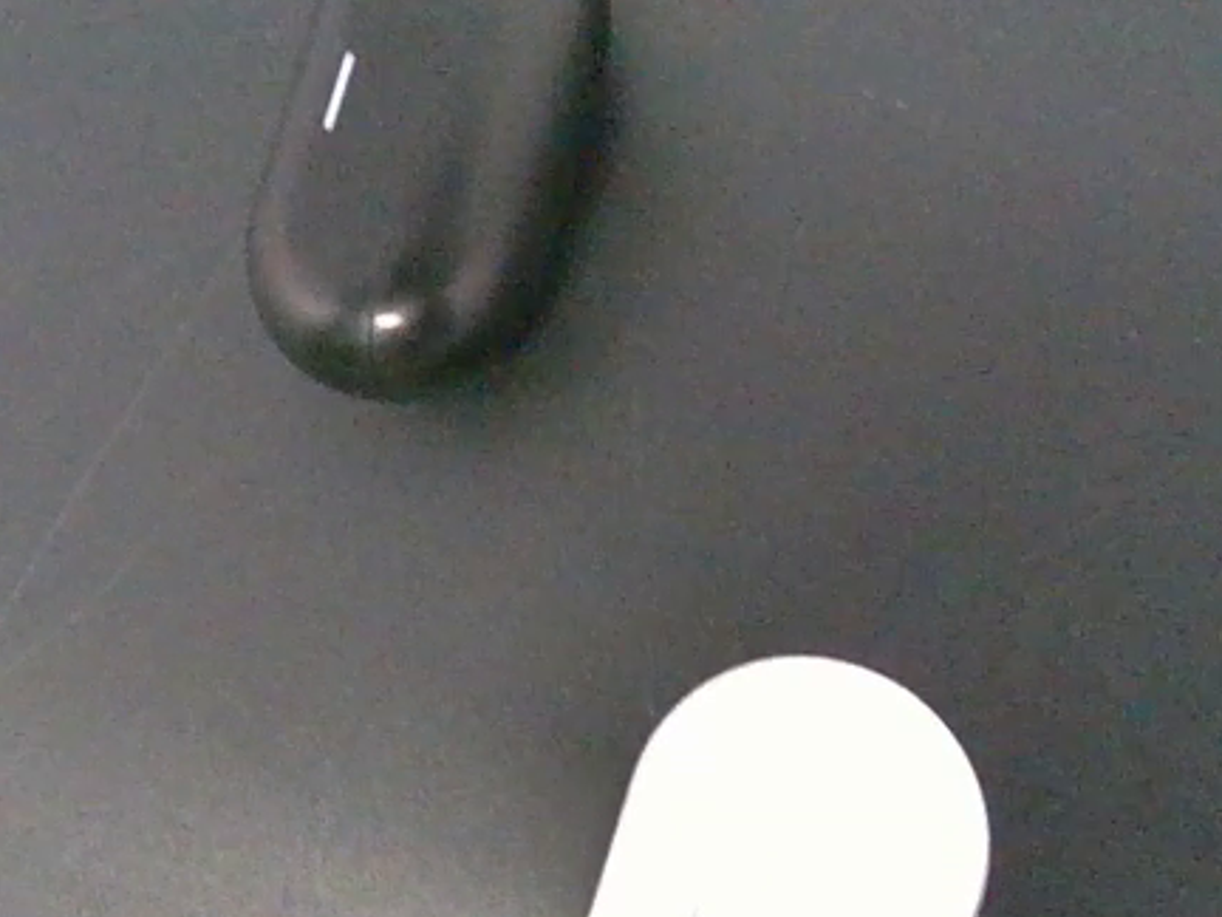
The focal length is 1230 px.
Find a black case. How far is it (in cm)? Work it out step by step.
Position in the image: (420, 202)
Edge pixels: (283, 120), (575, 210)
Size in pixels = √((575 - 283)² + (210 - 120)²) = 306 px
Real size ≈ 3.8 cm
Distance from the camera = focal length × real size / size in pixels = 1230 × 3.8 / 306 = 15.3 cm
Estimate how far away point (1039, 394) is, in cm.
14.7
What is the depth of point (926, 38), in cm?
15.4
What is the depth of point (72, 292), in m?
0.189
